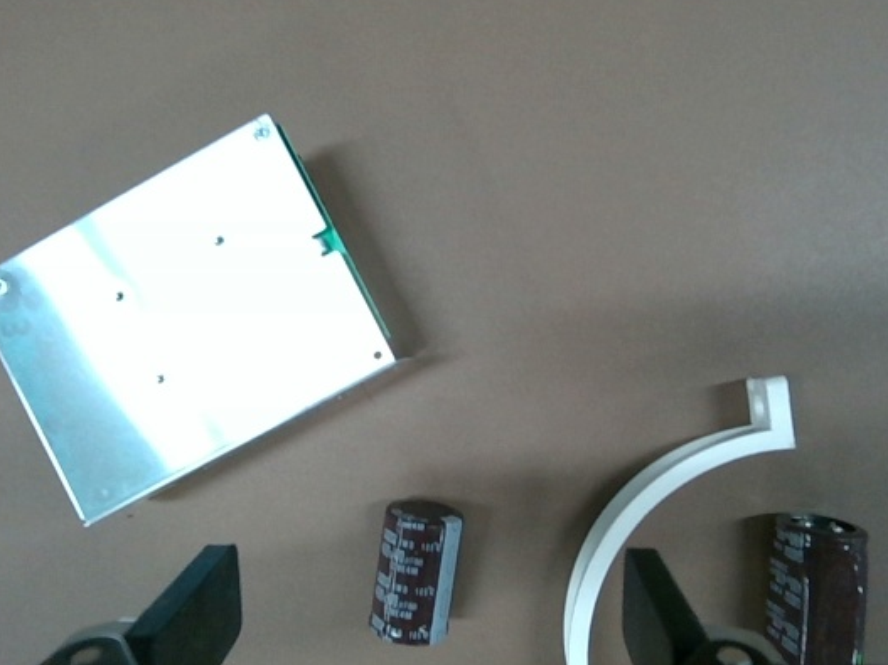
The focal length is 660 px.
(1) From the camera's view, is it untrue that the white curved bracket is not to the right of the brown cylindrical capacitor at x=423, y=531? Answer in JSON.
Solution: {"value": "yes"}
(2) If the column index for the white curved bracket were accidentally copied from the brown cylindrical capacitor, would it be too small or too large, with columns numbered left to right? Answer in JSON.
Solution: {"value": "too small"}
